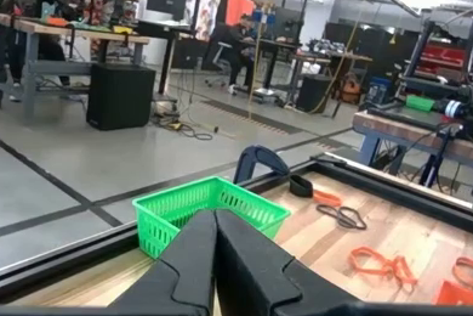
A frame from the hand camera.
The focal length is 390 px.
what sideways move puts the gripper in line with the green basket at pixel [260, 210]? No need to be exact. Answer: right 8 cm
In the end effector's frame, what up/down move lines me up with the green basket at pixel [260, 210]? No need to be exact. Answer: down 16 cm
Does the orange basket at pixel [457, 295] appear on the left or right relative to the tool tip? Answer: right
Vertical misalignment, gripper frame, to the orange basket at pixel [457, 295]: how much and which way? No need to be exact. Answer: down 18 cm
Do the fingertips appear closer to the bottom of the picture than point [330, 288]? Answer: no
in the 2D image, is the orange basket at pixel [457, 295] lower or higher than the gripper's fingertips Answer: lower
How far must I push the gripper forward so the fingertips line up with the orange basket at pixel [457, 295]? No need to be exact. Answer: 20 cm
